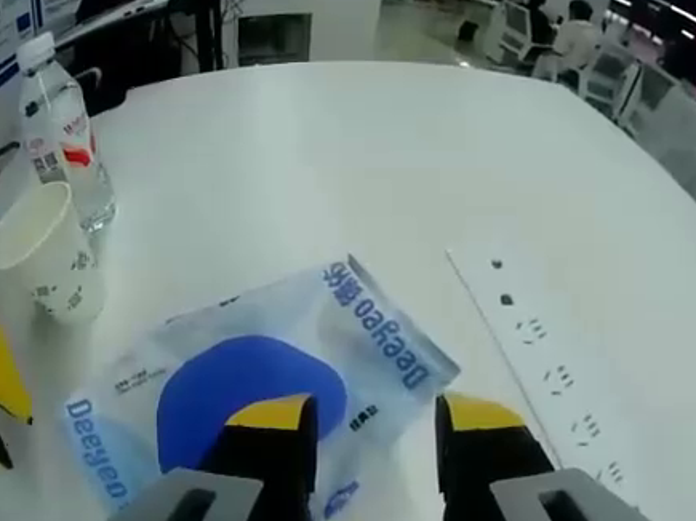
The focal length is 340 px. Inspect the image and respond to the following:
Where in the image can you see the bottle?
[63, 138]

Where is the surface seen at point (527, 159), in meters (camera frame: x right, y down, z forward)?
(0.220, -0.125, 0.366)

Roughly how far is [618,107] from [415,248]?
3.087 m

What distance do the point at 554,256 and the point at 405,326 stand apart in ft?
0.588

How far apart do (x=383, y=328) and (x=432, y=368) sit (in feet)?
0.113

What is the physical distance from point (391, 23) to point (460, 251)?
4.487 metres

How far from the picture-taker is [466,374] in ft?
0.638

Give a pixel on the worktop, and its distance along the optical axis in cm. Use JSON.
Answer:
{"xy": [356, 162], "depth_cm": 32.3}

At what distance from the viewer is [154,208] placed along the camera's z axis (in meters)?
0.266

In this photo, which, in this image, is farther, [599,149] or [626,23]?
[626,23]

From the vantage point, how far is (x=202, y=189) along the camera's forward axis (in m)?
0.285

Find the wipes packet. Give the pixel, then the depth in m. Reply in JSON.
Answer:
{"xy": [260, 377], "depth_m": 0.169}

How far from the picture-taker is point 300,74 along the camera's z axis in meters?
0.472

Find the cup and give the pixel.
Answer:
[44,250]

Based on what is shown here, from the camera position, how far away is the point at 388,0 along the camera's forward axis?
151.95 inches

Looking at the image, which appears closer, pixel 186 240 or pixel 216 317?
pixel 216 317

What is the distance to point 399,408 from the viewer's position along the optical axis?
0.169m

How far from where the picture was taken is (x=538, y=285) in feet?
0.796

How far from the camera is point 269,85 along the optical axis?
43.8cm

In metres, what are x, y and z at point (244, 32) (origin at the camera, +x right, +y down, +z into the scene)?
(-0.635, -1.305, 1.580)

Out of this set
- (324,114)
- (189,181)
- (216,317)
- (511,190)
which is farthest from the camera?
(324,114)
